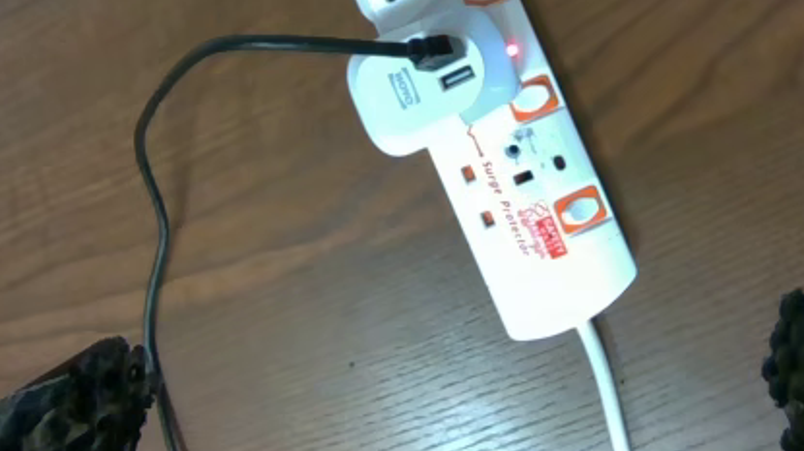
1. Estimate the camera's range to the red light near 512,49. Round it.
28 cm
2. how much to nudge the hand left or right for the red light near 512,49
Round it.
Right by 3 cm
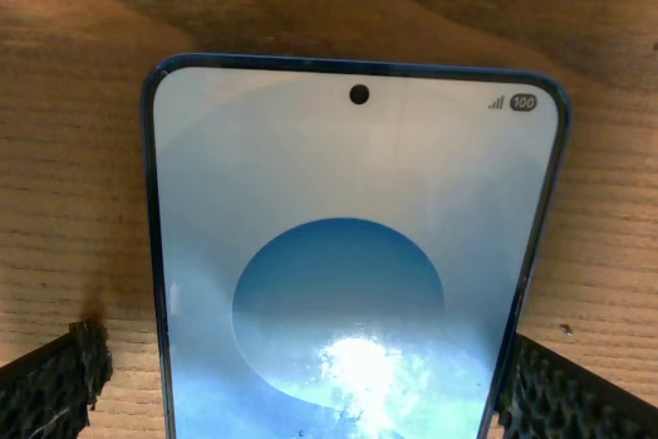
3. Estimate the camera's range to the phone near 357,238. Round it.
8 cm
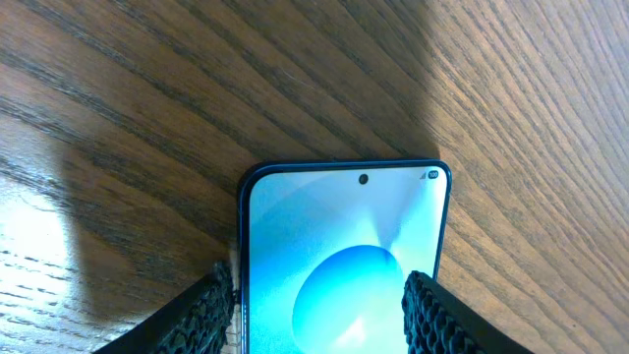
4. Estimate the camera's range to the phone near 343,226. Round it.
10 cm
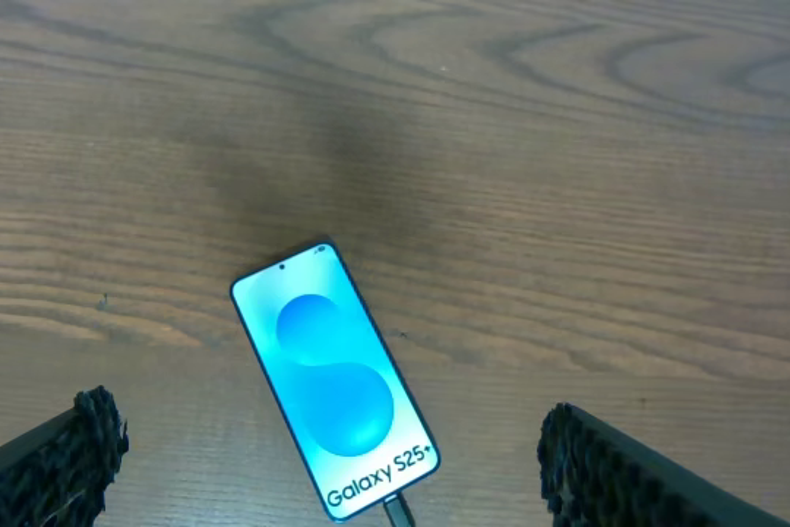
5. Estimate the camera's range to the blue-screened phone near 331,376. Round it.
29 cm
